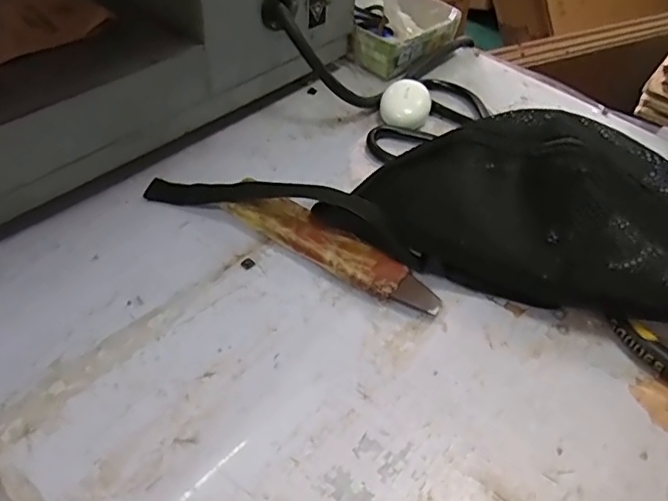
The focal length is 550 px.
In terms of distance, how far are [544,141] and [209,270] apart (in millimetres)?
255

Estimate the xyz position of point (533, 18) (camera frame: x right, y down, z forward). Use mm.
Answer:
(768, -895, 2109)

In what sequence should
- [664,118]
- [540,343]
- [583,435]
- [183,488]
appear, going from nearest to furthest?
[183,488] → [583,435] → [540,343] → [664,118]

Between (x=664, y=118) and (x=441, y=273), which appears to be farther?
(x=664, y=118)

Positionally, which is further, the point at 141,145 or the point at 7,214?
the point at 141,145

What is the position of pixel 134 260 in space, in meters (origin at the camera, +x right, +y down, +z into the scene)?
(-0.146, 0.007, 0.400)

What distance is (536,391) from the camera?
345 millimetres

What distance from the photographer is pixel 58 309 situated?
0.369 m

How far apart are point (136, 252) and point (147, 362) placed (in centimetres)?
9.6

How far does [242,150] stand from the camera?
0.492 meters

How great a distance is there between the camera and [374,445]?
1.042 ft

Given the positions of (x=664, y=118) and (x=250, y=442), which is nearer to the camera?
(x=250, y=442)

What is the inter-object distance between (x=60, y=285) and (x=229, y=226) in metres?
0.126

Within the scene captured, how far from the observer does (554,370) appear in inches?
13.98

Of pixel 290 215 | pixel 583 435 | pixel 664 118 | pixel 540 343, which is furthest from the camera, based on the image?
pixel 664 118

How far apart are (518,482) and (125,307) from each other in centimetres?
26.9

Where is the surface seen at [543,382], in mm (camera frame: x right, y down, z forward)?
(134, 84, 350)

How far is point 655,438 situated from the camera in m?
0.327

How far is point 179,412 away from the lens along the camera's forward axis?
0.326m

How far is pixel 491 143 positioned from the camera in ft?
1.291

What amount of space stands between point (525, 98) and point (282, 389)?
41.1 centimetres

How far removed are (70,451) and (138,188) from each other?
0.217m

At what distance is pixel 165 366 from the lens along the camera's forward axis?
1.132 feet
